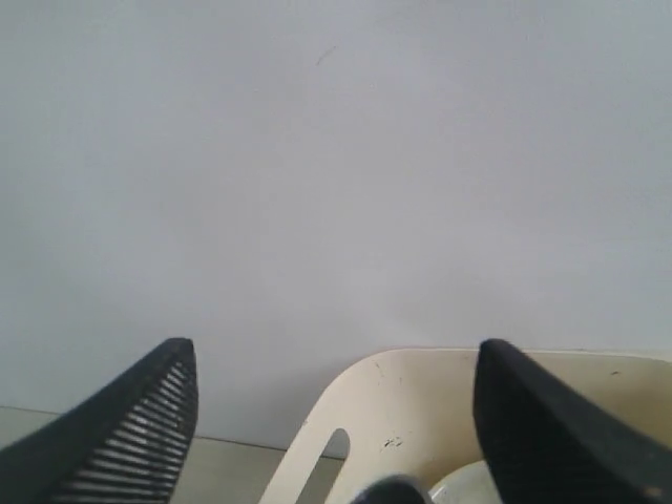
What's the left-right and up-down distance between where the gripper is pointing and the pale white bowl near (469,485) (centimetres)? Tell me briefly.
Approximately 9.7 centimetres to the right and 22.4 centimetres down.
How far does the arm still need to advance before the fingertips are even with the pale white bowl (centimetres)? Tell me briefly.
Estimated 18.2 centimetres.
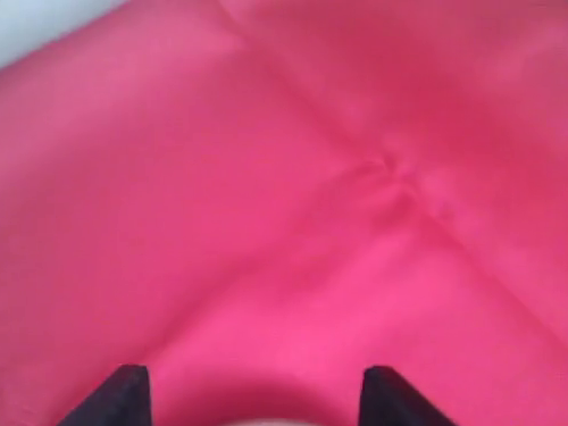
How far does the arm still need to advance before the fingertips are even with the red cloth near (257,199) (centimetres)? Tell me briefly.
Estimated 19.8 centimetres.
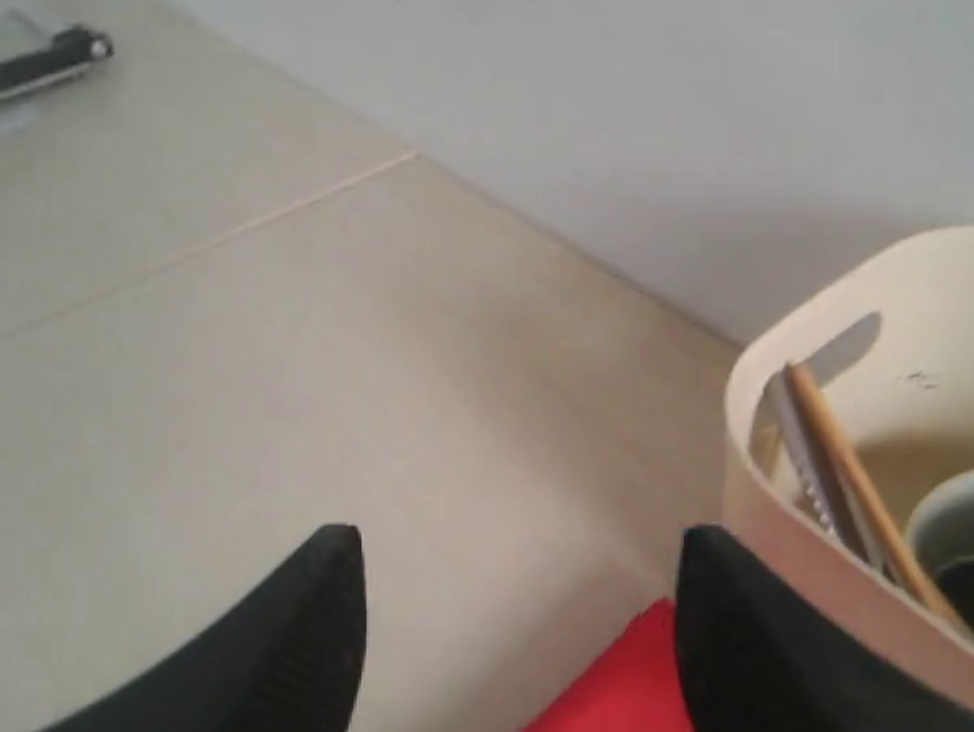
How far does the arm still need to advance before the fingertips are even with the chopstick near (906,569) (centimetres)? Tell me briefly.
Estimated 10.3 centimetres.
